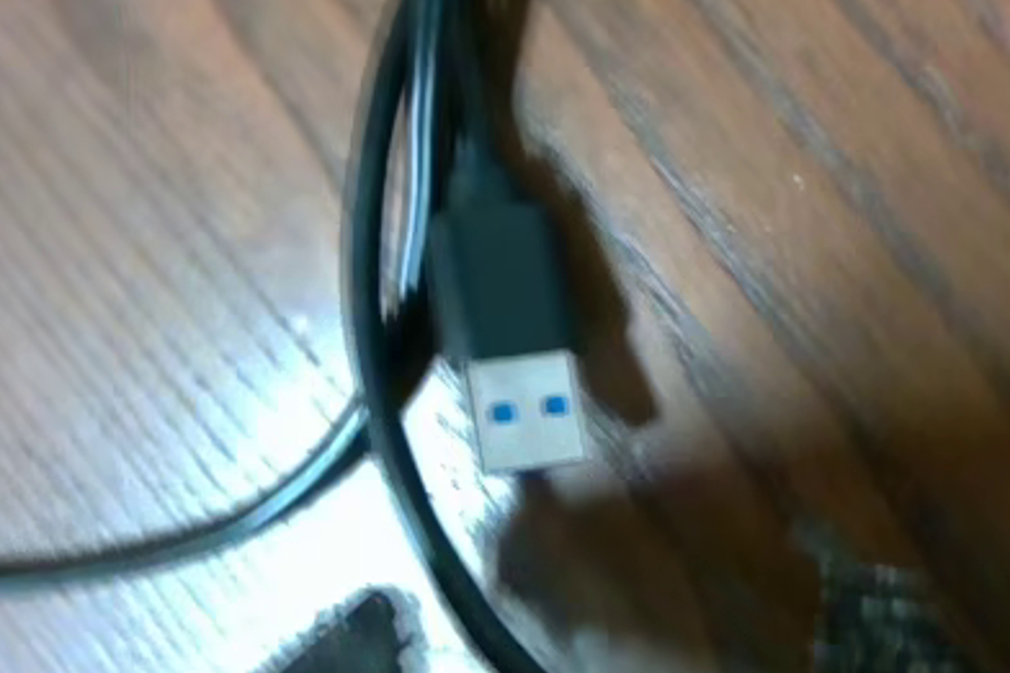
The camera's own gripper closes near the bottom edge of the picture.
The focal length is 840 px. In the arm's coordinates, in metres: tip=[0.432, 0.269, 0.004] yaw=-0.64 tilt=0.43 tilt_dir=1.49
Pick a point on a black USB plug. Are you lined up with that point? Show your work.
Black USB plug: at (501, 302)
Going straight down, the gripper lands at: (619, 632)
Gap right in the image ≈ -0.011 m
Gap up in the image ≈ 0.042 m
Image right, in the arm's axes = (cos(yaw), sin(yaw)) = (cos(-0.64), sin(-0.64)) = (0.802, -0.597)
Image up, in the arm's axes = (-sin(yaw), cos(yaw)) = (0.597, 0.802)
Move = gap right × image right + gap up × image up = -0.011 × (0.802, -0.597) + 0.042 × (0.597, 0.802) = (0.016, 0.040) m
Target = tip + move = (0.432, 0.269) + (0.016, 0.040) = (0.448, 0.309) m
Distance to move = √(0.016² + 0.040²) = 0.043 m
Lined up (within 0.02 m)? 0.043 ≥ 0.02, so no
